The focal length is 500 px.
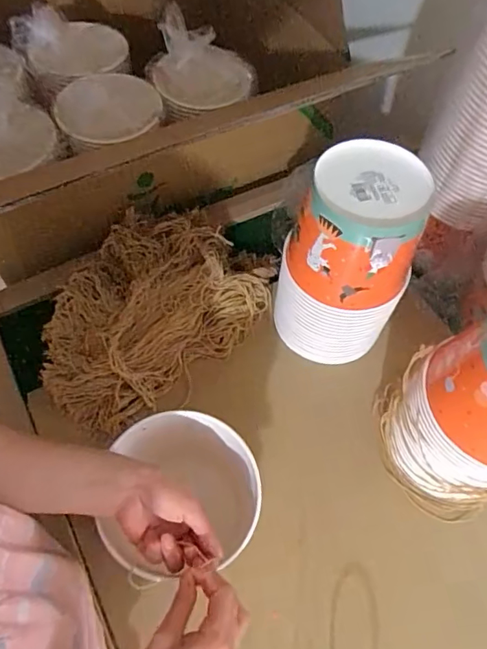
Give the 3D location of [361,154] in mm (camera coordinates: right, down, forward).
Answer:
(131, -188, 552)

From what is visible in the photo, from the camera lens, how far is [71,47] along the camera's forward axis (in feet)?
2.84

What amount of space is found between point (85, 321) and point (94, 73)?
439 mm

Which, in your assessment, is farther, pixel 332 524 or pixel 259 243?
pixel 259 243

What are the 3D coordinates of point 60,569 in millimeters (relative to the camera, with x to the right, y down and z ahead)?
(-162, 217, 443)

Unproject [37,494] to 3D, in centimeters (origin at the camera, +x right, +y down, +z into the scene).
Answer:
(-18.4, 15.1, 44.4)

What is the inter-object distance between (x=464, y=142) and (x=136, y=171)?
49.3 centimetres

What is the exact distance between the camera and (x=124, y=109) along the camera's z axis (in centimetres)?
79.0

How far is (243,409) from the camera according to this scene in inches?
27.10

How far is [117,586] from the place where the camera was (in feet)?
1.90

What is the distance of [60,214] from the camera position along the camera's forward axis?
0.78 m

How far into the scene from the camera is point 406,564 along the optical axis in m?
0.59

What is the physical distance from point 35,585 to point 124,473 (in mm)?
110

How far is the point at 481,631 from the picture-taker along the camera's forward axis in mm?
566

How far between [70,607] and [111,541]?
0.204 feet

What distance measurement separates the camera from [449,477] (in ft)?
1.87

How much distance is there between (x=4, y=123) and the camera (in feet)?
2.46

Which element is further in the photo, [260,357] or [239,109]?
[239,109]

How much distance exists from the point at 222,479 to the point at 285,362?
19.3 centimetres

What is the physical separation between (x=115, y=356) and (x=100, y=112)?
40.3cm

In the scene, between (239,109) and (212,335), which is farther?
(239,109)

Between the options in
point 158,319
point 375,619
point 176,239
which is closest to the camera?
point 375,619

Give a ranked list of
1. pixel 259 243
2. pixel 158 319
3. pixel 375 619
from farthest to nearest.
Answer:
1. pixel 259 243
2. pixel 158 319
3. pixel 375 619
